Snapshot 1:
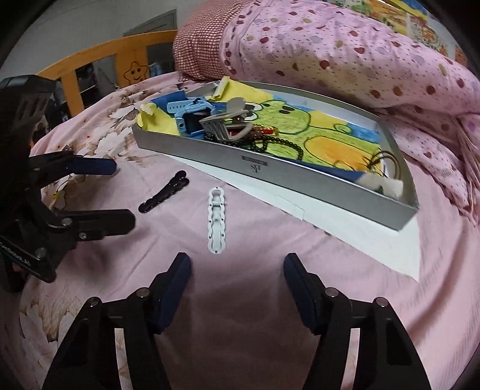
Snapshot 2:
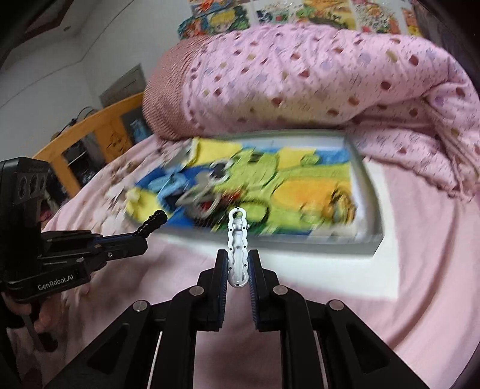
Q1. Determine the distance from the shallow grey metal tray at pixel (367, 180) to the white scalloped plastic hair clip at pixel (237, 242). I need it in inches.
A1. 7.4 in

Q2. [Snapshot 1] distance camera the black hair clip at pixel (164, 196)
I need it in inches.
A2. 6.3 in

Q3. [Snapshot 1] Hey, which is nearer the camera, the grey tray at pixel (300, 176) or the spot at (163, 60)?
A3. The grey tray at pixel (300, 176)

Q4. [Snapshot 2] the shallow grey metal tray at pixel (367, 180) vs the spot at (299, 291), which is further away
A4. The shallow grey metal tray at pixel (367, 180)

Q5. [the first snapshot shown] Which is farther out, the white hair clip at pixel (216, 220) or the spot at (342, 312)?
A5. The white hair clip at pixel (216, 220)

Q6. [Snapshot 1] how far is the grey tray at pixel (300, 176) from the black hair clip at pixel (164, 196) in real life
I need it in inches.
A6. 4.8 in

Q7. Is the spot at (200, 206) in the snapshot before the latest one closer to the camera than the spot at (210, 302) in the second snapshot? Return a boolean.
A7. False

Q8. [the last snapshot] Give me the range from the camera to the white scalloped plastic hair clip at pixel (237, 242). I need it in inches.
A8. 4.9 in

